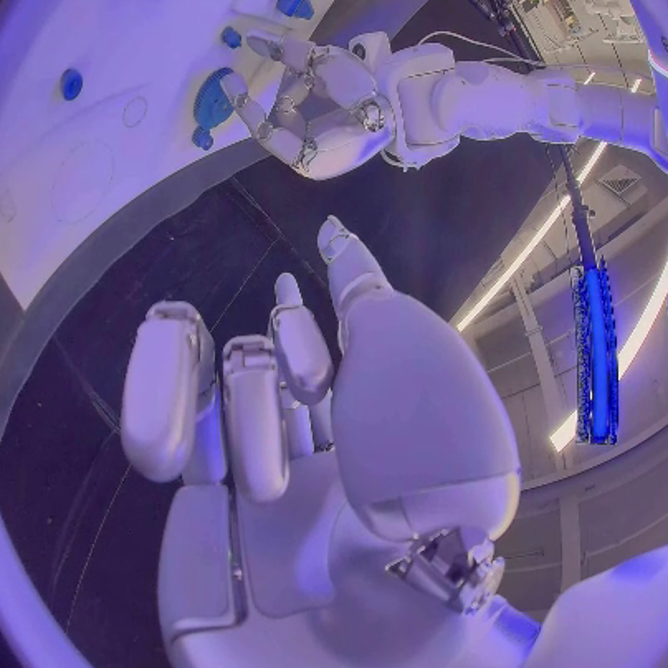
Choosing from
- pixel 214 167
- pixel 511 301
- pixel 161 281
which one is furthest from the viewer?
pixel 511 301

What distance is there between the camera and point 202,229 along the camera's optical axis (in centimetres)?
73.8

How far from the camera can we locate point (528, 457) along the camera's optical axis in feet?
5.412

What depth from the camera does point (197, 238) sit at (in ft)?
2.367

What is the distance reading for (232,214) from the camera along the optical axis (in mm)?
847

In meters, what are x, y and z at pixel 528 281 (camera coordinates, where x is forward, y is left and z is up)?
(2.368, -2.738, 0.555)

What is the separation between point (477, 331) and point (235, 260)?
295.7cm

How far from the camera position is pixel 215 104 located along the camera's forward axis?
0.547 feet

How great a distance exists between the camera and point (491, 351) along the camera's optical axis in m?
2.374

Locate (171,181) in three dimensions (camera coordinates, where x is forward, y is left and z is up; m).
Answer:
(0.212, 0.208, 0.148)

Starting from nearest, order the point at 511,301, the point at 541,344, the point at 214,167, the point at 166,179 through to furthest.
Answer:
1. the point at 166,179
2. the point at 214,167
3. the point at 541,344
4. the point at 511,301

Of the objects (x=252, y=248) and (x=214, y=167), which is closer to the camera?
(x=214, y=167)

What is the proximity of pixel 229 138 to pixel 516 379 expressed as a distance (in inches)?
116.17

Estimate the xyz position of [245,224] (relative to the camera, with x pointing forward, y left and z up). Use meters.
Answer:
(0.887, 0.391, 0.378)

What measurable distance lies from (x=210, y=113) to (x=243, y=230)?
767mm

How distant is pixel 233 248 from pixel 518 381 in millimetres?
2875

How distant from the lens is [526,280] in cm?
235.7

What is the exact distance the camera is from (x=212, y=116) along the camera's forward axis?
17.6 cm

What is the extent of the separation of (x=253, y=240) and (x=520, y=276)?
10.026ft

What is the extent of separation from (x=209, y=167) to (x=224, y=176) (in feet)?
0.203

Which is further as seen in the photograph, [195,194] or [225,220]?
[225,220]

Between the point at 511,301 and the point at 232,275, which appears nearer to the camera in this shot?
the point at 232,275

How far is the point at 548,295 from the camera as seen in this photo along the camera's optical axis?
1.939 metres
